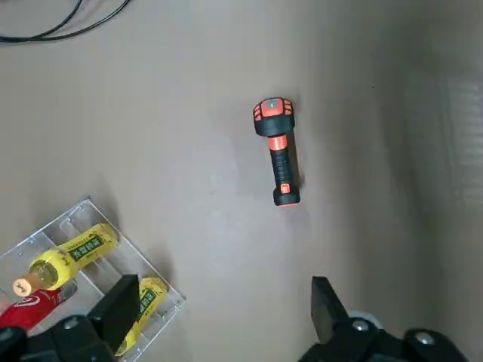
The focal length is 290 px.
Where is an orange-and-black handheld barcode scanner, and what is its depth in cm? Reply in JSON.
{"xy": [274, 120], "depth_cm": 49.9}
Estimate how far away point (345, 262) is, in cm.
60.1
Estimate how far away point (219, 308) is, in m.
0.650
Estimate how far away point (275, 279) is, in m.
0.623
